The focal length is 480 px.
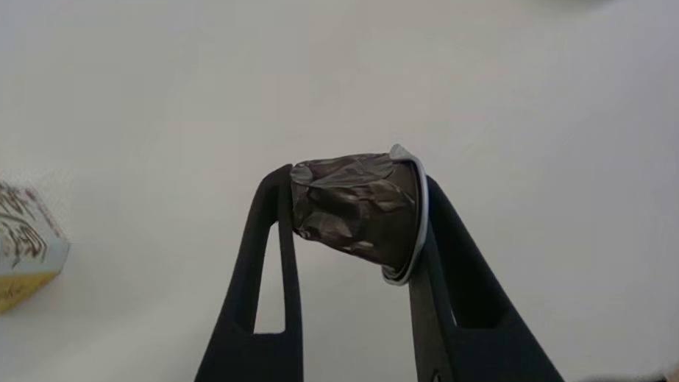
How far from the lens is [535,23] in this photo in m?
0.32

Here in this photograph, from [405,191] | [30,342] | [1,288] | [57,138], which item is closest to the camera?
[405,191]

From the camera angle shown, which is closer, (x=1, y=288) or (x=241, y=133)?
(x=1, y=288)

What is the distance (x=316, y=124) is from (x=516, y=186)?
13.0 cm

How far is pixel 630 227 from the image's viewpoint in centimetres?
30.4

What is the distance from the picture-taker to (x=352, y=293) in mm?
275

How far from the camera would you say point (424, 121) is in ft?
0.99

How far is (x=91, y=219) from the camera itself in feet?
0.87

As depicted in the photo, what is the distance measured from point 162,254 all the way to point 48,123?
0.340 ft

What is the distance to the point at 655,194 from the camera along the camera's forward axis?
1.018ft

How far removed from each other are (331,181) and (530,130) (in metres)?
0.24

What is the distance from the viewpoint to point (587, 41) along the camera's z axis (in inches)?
12.80

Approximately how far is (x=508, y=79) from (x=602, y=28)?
0.08 m

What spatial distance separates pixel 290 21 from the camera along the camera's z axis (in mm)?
303

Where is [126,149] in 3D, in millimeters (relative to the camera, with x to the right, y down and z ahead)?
(-127, -24, 276)

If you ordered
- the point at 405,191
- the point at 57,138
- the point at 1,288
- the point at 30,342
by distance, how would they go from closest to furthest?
the point at 405,191, the point at 1,288, the point at 30,342, the point at 57,138

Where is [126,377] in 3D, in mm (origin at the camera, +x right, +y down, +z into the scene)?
(-118, 104, 254)

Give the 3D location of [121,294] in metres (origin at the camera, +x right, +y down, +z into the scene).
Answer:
(-0.124, 0.059, 0.261)

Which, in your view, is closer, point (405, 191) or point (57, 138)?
point (405, 191)

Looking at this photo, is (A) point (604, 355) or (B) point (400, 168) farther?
(A) point (604, 355)

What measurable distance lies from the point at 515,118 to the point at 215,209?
0.20 metres

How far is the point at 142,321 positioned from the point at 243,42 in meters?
0.18

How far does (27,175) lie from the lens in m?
0.27
